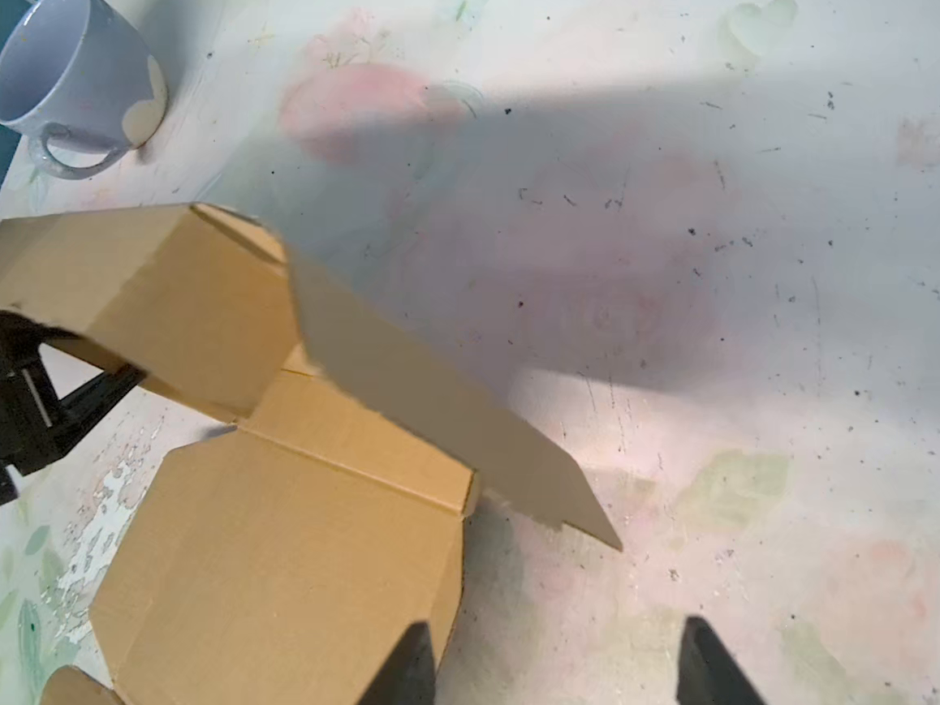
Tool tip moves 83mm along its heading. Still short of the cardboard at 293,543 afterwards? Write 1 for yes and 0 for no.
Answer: 1
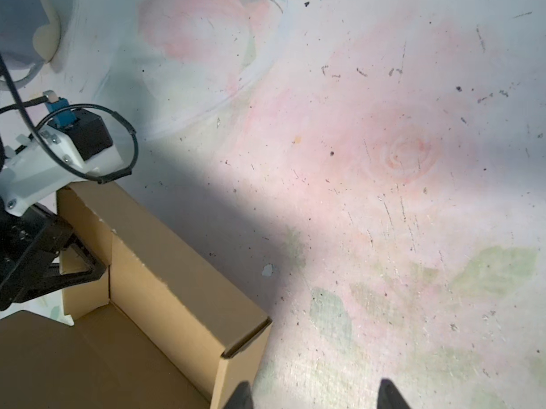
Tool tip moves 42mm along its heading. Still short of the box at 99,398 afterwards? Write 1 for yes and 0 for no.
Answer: 1
